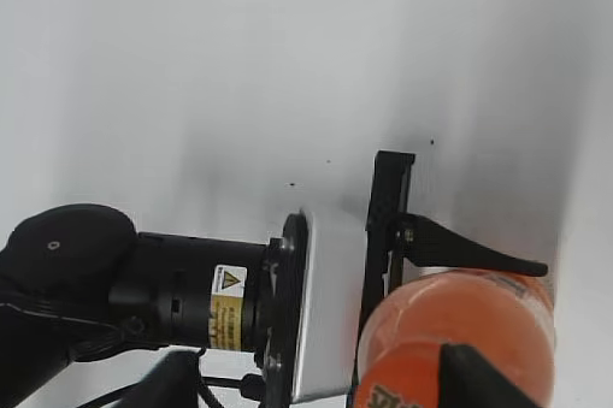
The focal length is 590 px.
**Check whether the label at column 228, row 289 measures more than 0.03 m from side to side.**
no

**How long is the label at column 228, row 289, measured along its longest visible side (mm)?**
It measures roughly 41 mm.

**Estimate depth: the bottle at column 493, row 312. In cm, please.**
17.6 cm, roughly.

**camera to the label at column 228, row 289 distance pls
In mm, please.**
It's roughly 268 mm from the lens.

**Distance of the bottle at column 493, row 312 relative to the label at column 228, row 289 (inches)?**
Looks like 5.2 in.

